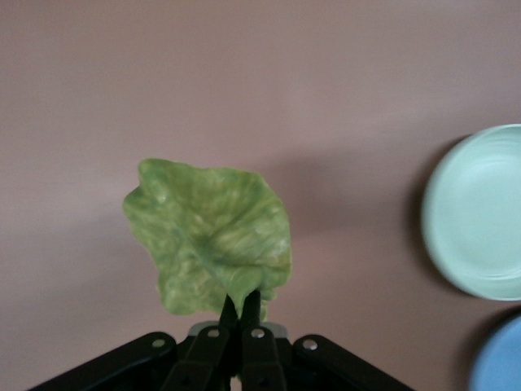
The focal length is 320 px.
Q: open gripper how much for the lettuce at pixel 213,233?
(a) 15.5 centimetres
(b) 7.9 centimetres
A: (b) 7.9 centimetres
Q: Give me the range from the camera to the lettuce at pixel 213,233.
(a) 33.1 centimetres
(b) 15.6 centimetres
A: (b) 15.6 centimetres
